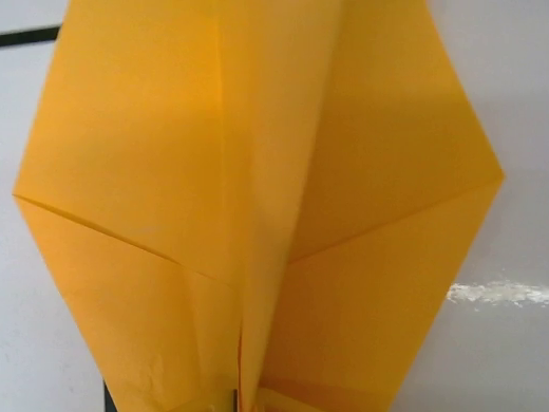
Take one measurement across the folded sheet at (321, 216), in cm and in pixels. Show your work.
True size ≈ 10.5 cm
Endpoints: (24, 216), (484, 216)
Apparent size = 484 - 24 = 460 px
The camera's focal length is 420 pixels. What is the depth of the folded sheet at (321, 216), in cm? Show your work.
Depth = focal length * true size / apparent size = 420 * 10.5 / 460 = 9.6 cm
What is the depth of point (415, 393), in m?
0.089
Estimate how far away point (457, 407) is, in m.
0.088
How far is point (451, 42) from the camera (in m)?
0.087
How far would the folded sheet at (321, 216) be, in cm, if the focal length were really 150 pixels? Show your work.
Depth = focal length * true size / apparent size = 150 * 10.5 / 460 = 3.4 cm
